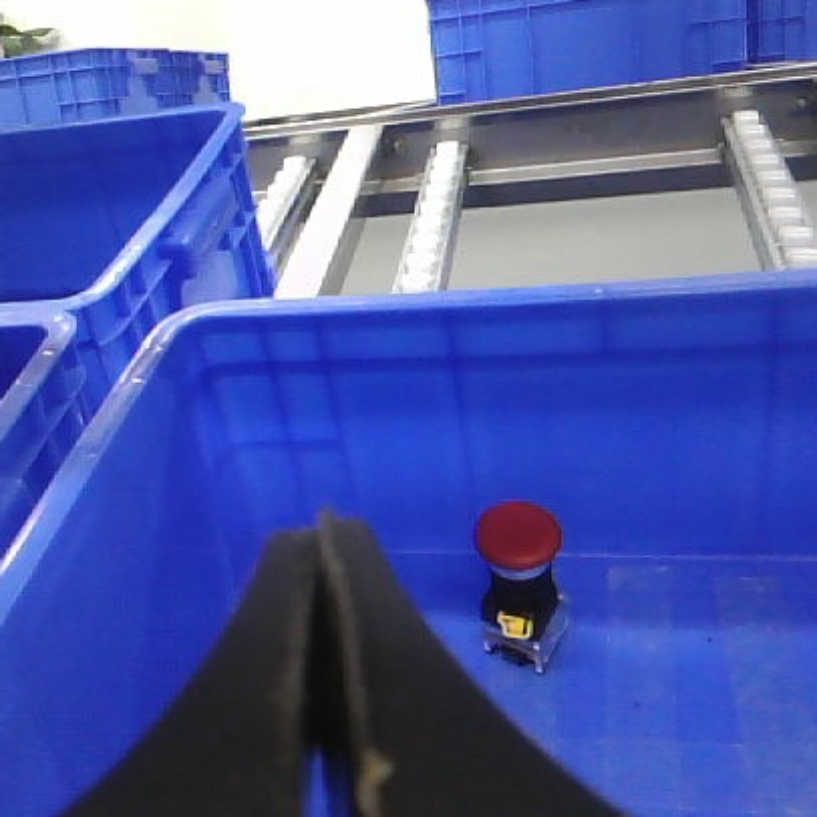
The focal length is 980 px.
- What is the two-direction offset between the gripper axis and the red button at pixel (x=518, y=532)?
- Aligning the claw with the red button at pixel (x=518, y=532) in the gripper's own frame takes 0.094m to the right and 0.167m down.
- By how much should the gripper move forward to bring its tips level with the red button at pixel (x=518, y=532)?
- Something like 0.279m.
